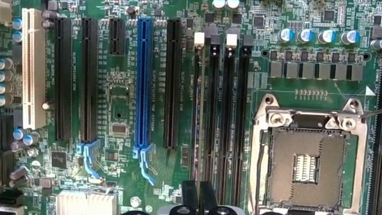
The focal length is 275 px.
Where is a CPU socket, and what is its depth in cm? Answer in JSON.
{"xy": [309, 159], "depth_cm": 19.2}
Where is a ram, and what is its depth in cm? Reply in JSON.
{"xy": [197, 117], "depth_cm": 19.7}
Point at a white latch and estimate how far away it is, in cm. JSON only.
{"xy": [199, 39], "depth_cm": 17.6}
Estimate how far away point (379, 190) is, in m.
0.186
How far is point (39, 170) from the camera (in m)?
0.215
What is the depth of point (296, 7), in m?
0.185
